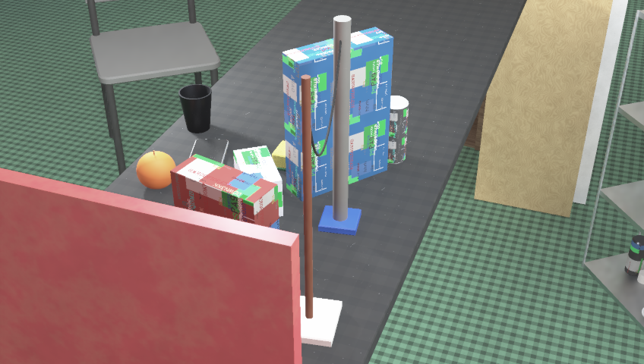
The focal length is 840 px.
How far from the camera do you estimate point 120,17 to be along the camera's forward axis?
456.9 centimetres

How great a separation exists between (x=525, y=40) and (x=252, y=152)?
4.728 feet

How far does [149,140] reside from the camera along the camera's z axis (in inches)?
136.70

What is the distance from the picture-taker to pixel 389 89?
1.576m

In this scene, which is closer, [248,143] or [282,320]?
[282,320]

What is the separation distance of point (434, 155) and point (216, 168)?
58.7 centimetres

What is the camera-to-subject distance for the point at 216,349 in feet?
2.921

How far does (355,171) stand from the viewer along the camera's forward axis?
1.629 metres

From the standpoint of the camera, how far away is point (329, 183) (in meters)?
1.607

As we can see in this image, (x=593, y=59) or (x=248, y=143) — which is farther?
(x=593, y=59)

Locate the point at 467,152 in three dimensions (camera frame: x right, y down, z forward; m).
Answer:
(0.590, -0.122, 3.390)

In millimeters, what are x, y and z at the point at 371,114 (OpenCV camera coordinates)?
(94, -129, 1580)

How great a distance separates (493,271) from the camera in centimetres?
275.9

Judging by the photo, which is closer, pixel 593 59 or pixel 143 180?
pixel 143 180

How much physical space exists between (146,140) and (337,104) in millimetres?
2226

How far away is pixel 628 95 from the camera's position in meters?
3.798

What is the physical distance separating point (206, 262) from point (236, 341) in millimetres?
103
